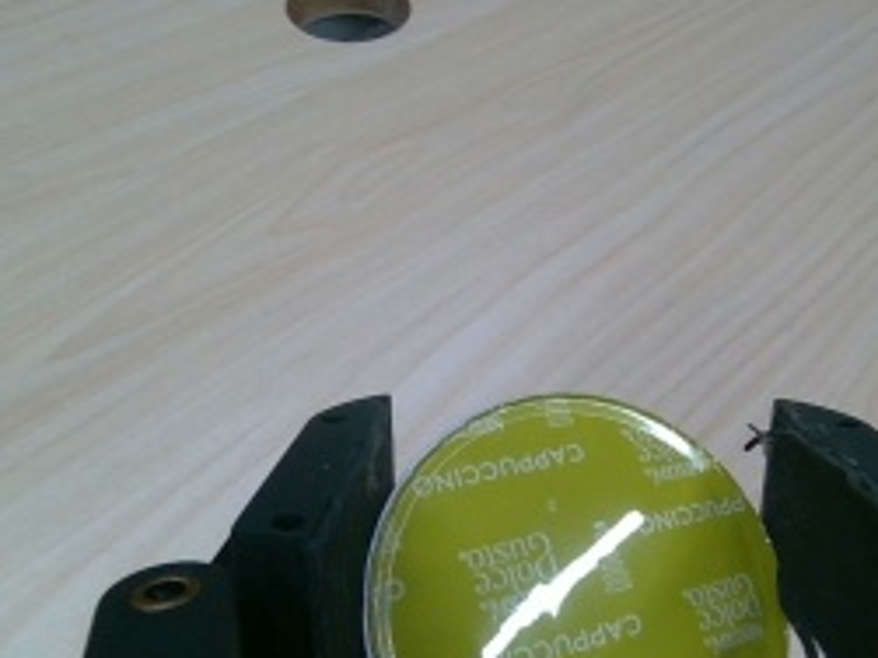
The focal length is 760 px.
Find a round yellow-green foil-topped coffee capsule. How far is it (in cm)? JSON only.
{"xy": [575, 621], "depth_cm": 7.6}
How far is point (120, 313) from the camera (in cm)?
21.9
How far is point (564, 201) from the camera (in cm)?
26.0
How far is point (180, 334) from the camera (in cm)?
21.7
